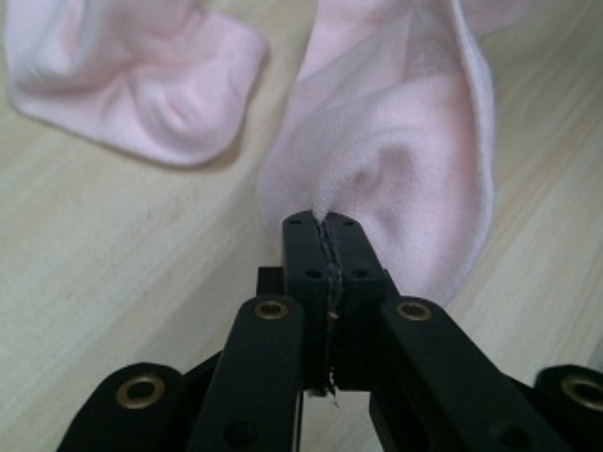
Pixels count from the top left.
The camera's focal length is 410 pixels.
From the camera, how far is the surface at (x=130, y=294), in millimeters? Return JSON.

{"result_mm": 138}

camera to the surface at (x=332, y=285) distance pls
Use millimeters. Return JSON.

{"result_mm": 81}

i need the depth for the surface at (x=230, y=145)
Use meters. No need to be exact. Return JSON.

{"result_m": 0.16}

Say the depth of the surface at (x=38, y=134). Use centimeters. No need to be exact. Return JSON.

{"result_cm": 15}

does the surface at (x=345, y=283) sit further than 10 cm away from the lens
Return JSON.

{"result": false}

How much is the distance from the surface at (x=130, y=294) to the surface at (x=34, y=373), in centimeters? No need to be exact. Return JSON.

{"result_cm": 4}

